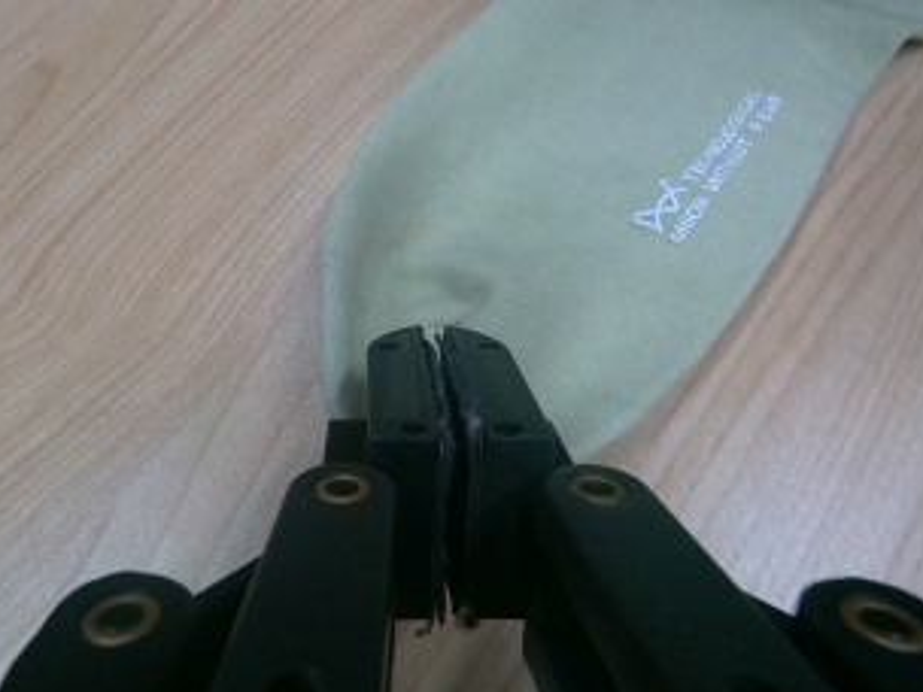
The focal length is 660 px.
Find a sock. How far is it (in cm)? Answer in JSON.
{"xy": [590, 159], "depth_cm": 12.2}
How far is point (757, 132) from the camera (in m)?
0.13
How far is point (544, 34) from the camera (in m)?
0.14
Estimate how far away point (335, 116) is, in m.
0.15
